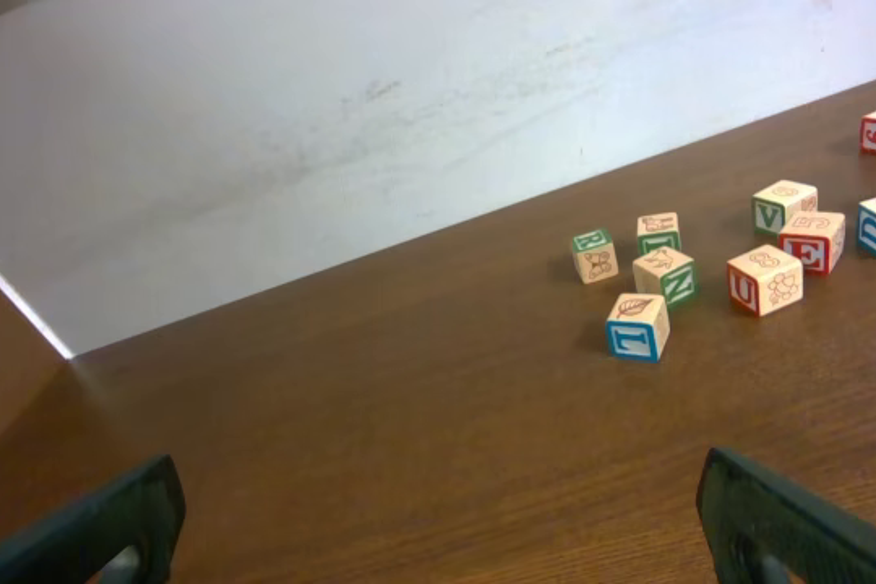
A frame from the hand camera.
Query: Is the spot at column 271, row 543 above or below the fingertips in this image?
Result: The spot at column 271, row 543 appears below the fingertips in the image.
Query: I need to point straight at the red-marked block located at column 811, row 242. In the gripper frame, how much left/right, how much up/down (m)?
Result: The alignment correction needed for the red-marked block located at column 811, row 242 in the gripper's frame is 0.241 m right and 0.048 m down.
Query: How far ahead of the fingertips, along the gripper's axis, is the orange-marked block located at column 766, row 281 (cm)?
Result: Roughly 22.4 cm.
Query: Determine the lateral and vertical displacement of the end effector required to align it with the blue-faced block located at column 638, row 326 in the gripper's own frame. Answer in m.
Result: The alignment correction needed for the blue-faced block located at column 638, row 326 in the end effector's frame is 0.121 m right and 0.091 m down.
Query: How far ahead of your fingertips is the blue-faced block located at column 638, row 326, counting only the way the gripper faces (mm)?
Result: Close to 216 mm.
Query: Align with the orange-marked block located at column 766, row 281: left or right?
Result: It's right for the orange-marked block located at column 766, row 281.
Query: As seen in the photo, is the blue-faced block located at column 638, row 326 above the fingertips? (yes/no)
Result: Yes.
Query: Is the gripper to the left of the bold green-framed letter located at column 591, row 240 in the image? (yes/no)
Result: yes
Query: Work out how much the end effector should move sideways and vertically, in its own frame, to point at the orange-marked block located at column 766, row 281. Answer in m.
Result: The in-plane displacement from the gripper axis to the orange-marked block located at column 766, row 281 amounts to 0.200 m right and 0.064 m down.
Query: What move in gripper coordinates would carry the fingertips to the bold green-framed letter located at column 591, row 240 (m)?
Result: The gripper should go 0.119 m right, 0.078 m down and 0.332 m forward.
